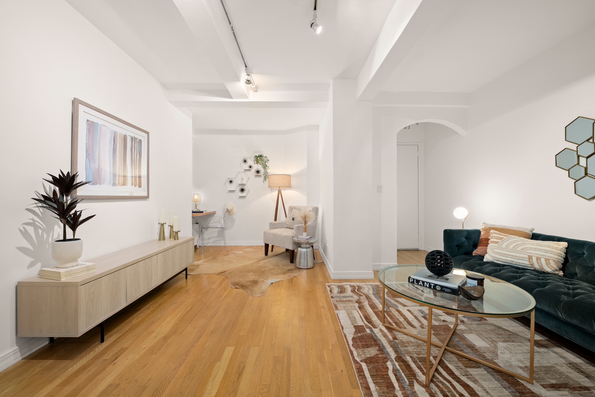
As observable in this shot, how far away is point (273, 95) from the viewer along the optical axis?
3793 millimetres

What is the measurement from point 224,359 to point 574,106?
3853 millimetres

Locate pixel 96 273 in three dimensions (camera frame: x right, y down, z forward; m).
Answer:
(-1.49, 0.55, 1.91)

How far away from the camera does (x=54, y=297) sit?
173cm

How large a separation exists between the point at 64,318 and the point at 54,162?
1.15m

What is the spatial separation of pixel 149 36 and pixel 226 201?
3771 mm

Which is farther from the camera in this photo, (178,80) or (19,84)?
(178,80)

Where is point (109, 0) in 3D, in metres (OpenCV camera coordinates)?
(-1.52, -1.61, 2.10)

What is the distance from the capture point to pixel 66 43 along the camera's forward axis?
83.0 inches

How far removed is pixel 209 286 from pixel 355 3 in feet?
10.8

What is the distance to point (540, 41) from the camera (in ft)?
8.70

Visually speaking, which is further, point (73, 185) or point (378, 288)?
point (378, 288)

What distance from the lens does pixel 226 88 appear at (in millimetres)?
3803

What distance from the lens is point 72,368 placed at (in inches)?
65.7

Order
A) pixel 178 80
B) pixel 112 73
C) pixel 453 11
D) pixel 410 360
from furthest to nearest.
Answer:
pixel 178 80, pixel 112 73, pixel 453 11, pixel 410 360

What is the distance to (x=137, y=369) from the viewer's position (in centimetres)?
167

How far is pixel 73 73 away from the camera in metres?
2.18

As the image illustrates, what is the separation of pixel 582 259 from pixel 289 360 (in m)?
2.62

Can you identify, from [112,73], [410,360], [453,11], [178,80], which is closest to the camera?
[410,360]

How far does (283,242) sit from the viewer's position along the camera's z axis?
14.6 ft

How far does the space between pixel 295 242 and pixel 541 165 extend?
329 centimetres

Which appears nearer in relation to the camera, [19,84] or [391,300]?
[19,84]

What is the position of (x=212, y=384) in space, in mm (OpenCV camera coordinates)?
(-500, 1094, 1529)
